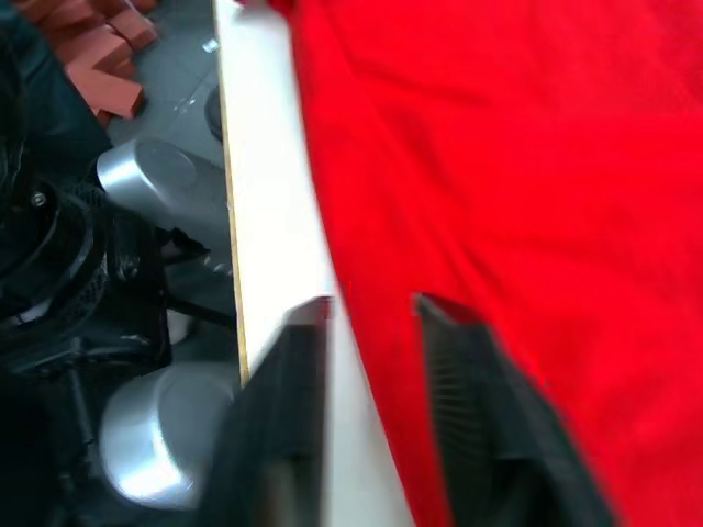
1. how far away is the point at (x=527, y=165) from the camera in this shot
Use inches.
6.7 inches.
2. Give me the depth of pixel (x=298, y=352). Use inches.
2.9 inches.
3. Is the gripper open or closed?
It is open.
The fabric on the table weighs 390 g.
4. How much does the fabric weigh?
390 g
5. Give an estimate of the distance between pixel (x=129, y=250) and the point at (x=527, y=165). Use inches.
9.4 inches.
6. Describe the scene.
A bright red piece of fabric lies over a white surface, with two dark gripper fingers reaching in from the bottom. To the left, past the edge of the surface, there are black and silver mechanical parts. Reddish-orange blocks sit on a grey floor in the top left corner.
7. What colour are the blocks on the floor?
The blocks are reddish-orange.
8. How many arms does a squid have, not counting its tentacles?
Eight arms
